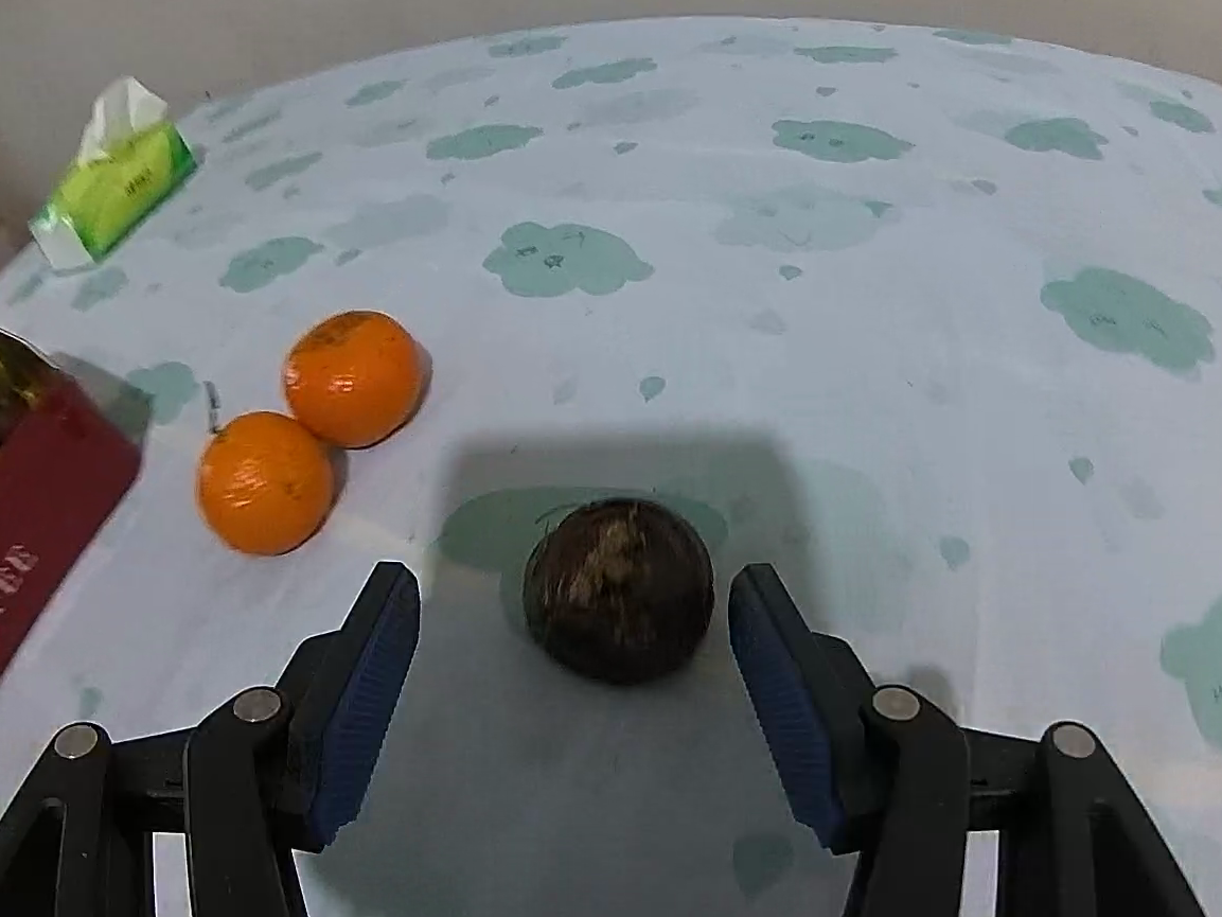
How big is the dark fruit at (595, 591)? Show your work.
Physical size ≈ 3.7 cm
Endpoints: (524, 591), (712, 591)
Apparent size = 712 − 524 = 188 px
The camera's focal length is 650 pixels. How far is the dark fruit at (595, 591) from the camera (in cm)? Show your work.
Distance = focal length × physical size ÷ apparent size = 650 × 3.7 ÷ 188 = 12.8 cm
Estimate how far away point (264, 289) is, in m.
0.278
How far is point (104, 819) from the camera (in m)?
0.049
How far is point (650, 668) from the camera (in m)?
0.117
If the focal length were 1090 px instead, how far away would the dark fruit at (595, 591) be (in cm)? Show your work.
Distance = focal length × physical size ÷ apparent size = 1090 × 3.7 ÷ 188 = 21.5 cm
